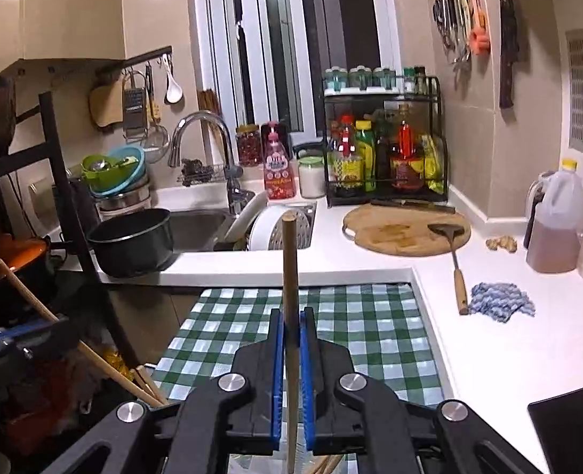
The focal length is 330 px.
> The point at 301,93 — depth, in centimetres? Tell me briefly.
The point at 301,93 is at a depth of 119.1 cm.
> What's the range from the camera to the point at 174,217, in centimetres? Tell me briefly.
Seen from the camera, the point at 174,217 lies at a depth of 119.3 cm.
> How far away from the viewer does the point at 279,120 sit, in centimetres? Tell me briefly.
The camera is separated from the point at 279,120 by 114.7 cm.
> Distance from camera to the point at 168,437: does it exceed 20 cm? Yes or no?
No
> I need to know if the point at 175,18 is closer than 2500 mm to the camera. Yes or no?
Yes
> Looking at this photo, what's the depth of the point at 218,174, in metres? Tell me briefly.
The camera sees the point at 218,174 at a depth of 1.138 m.
